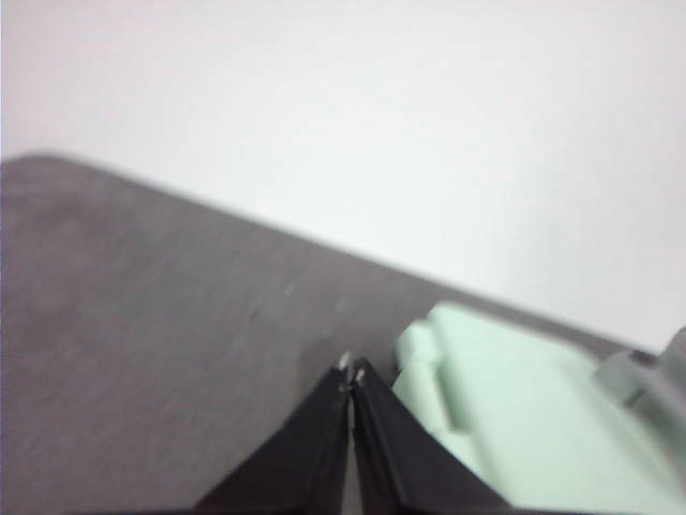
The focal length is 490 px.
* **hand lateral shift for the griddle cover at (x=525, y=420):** right: 10.8 cm
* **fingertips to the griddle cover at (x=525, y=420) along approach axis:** 14.5 cm
